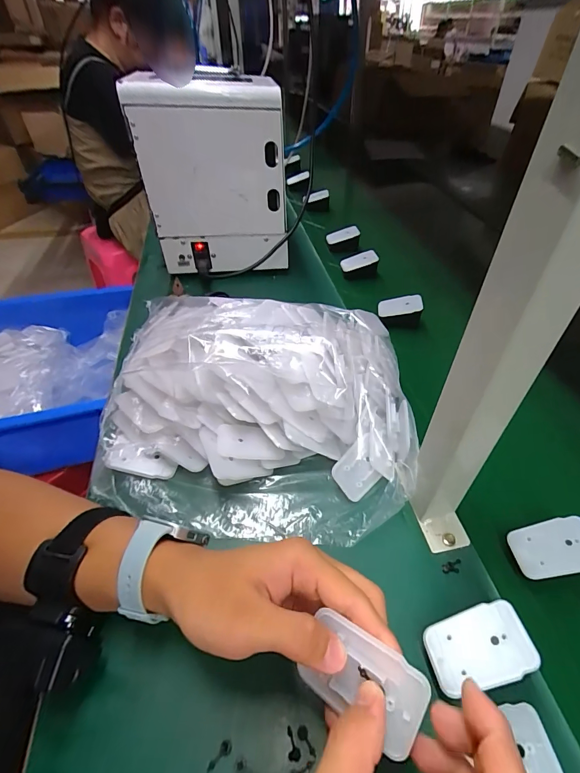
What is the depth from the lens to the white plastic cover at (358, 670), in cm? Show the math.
Opposite edges: (314, 616), (425, 714)
Real span parallel to the image plane ≈ 7.7 cm
Apparent span = sqrt((425 - 314)^2 + (714 - 616)^2) = 148 px
Focal length ≈ 370 px
Depth = focal length * real span / apparent span = 370 * 7.7 / 148 = 19.2 cm
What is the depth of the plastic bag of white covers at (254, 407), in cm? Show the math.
Opposite edges: (100, 421), (415, 421)
Real span parallel to the image plane ≈ 33.7 cm
Apparent span = 415 - 100 = 315 px
Depth = focal length * real span / apparent span = 370 * 33.7 / 315 = 39.6 cm
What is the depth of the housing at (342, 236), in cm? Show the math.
Opposite edges: (326, 240), (359, 230)
Real span parallel to the image plane ≈ 7.1 cm
Apparent span = sqrt((359 - 326)^2 + (240 - 230)^2) = 34 px
Depth = focal length * real span / apparent span = 370 * 7.1 / 34 = 77.3 cm
